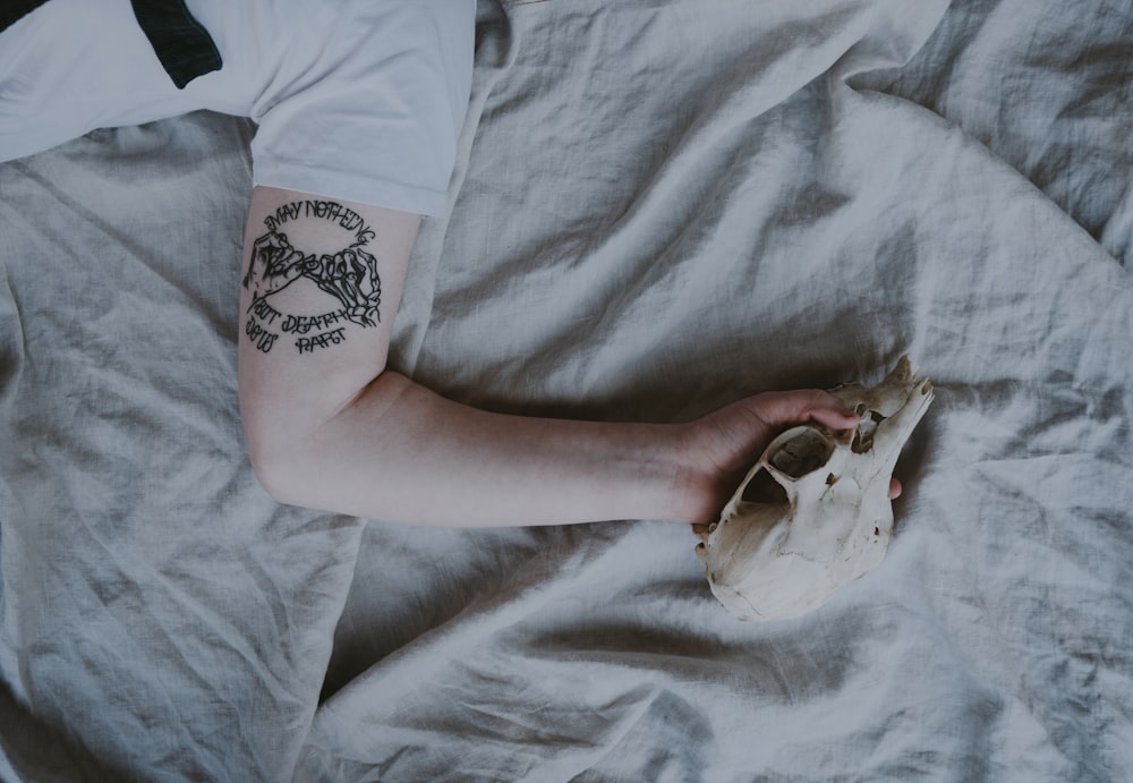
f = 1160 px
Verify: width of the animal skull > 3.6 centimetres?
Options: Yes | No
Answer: Yes
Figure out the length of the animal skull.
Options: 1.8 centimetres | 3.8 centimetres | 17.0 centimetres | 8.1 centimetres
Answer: 17.0 centimetres
